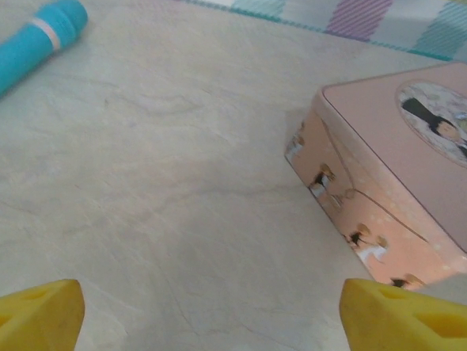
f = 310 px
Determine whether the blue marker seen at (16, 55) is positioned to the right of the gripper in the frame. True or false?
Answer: false
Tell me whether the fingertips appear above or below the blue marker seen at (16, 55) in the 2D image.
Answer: below
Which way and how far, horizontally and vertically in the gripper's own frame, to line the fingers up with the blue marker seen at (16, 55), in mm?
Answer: left: 190, then up: 49
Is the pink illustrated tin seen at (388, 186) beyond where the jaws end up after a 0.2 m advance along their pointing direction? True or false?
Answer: false
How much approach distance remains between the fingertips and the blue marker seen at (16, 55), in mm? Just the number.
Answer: 257
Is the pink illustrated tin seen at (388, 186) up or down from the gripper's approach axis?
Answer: down
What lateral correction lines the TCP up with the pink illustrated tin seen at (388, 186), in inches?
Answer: right: 5.3
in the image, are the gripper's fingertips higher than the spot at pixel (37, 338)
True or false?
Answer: true
